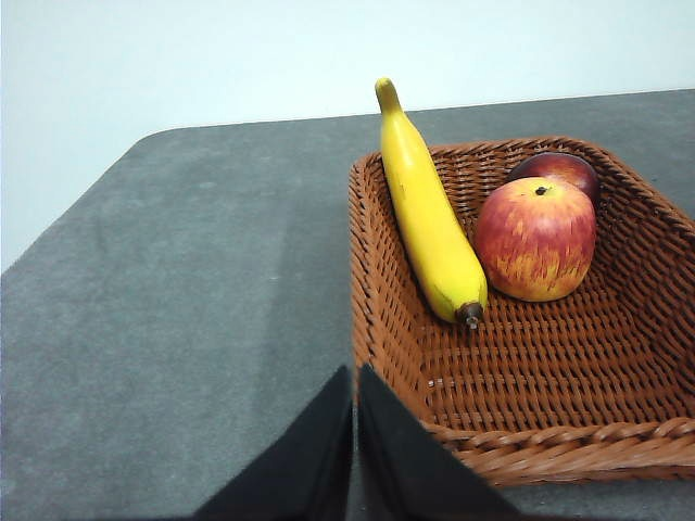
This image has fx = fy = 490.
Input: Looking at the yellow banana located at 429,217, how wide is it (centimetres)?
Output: About 3.7 cm
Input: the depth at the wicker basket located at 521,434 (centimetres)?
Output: About 17.5 cm
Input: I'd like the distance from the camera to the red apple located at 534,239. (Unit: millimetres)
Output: About 277 mm
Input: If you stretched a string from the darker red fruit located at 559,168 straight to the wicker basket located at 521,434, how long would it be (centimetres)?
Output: About 21.6 cm
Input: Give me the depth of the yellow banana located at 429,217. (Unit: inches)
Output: About 12.5 in
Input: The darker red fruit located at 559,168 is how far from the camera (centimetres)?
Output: About 33.3 cm
